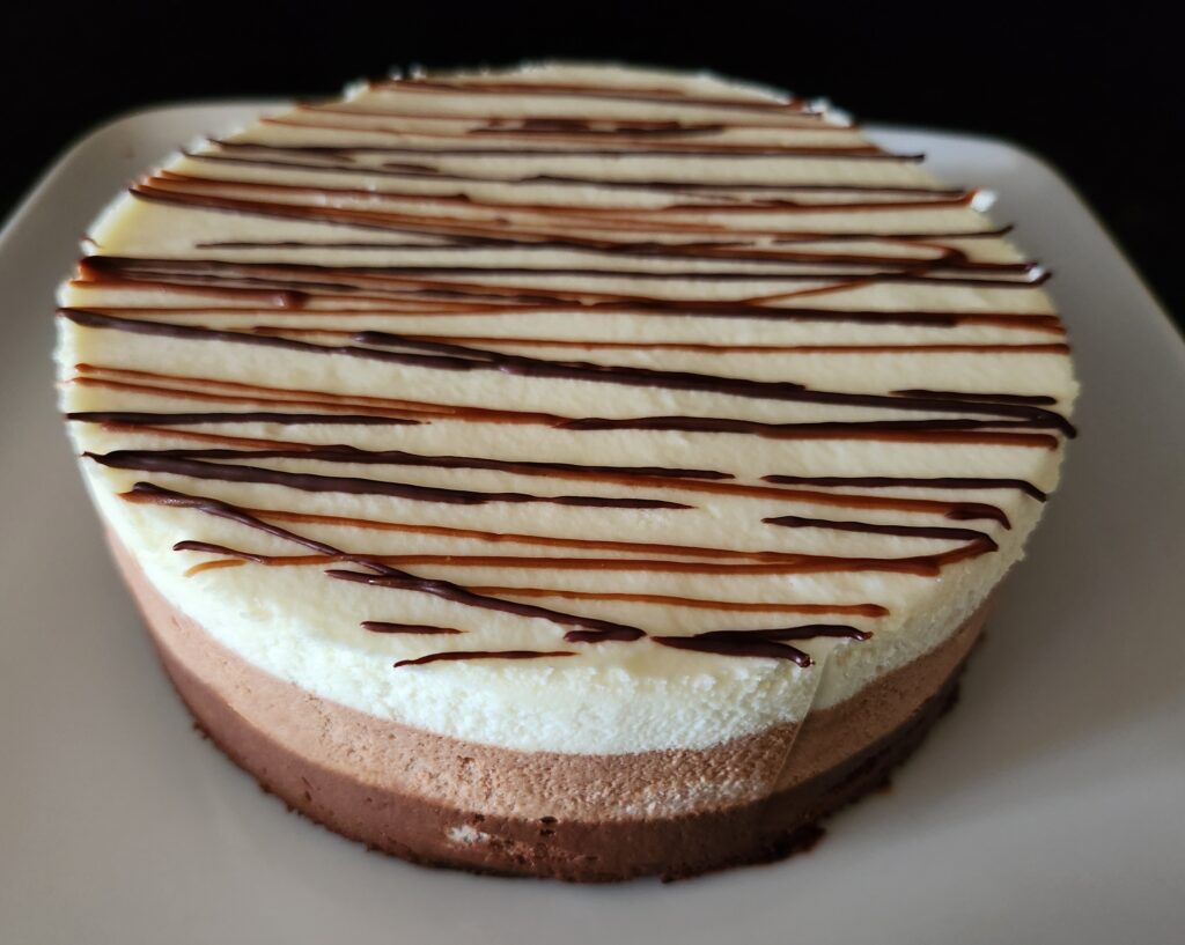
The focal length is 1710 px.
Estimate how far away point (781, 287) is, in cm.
33.4
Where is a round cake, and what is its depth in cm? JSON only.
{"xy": [561, 455], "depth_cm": 29.2}
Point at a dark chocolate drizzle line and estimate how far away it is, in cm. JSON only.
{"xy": [581, 374], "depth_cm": 30.7}
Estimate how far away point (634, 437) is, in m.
0.296
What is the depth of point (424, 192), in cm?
35.3
